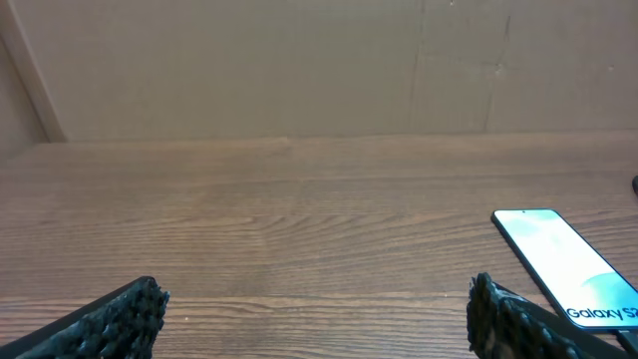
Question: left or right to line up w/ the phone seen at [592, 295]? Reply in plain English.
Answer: Easy: right.

